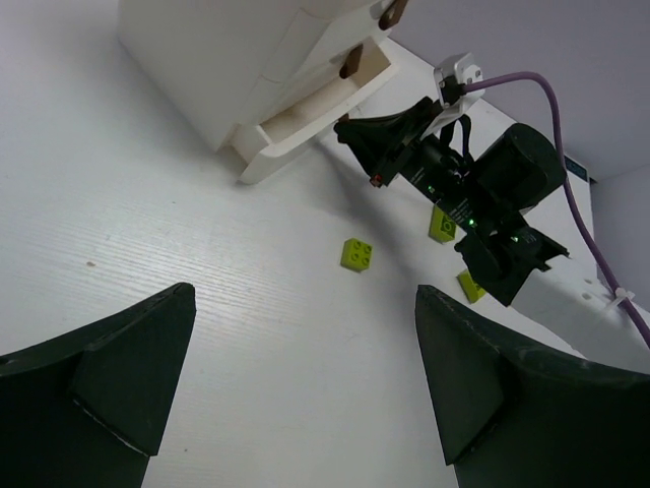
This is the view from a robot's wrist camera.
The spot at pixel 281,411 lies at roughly 427 millimetres from the camera.
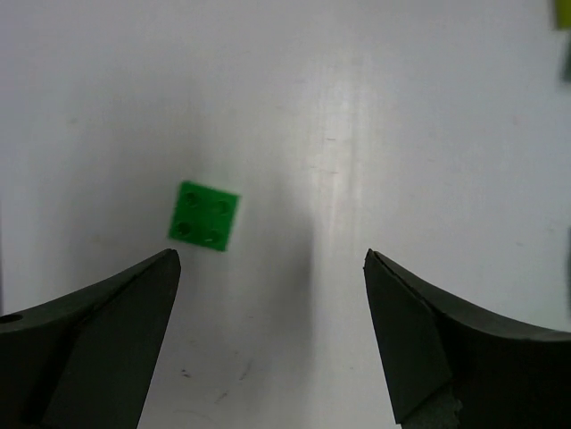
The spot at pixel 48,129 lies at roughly 188 millimetres from the camera.
